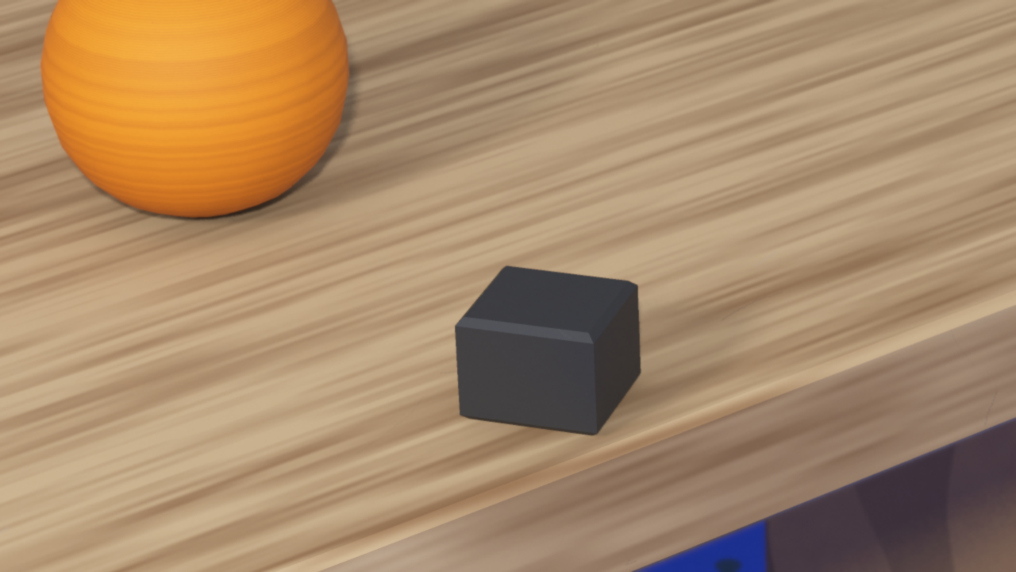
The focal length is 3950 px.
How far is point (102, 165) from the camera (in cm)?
82.9
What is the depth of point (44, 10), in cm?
96.2
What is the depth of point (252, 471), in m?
0.747
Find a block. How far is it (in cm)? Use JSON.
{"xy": [548, 349], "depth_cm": 74.7}
